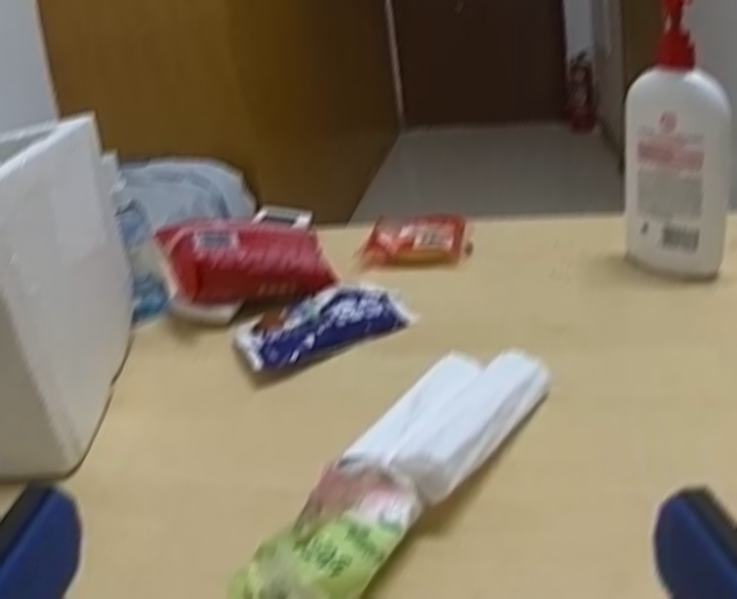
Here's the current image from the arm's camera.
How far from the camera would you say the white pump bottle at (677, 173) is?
43 cm.
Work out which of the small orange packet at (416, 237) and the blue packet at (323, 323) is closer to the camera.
The blue packet.
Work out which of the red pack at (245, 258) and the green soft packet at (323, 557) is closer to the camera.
The green soft packet.
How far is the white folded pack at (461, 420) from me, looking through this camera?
30 cm.
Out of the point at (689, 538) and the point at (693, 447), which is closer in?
The point at (689, 538).
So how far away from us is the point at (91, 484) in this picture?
33 cm.
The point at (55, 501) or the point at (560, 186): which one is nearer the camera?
The point at (55, 501).
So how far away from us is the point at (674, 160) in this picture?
43 cm.
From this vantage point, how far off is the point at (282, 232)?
50 cm.
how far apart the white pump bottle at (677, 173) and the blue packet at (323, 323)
26 cm.
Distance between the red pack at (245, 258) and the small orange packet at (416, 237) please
14 cm.
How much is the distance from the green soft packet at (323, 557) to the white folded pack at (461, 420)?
9 cm.
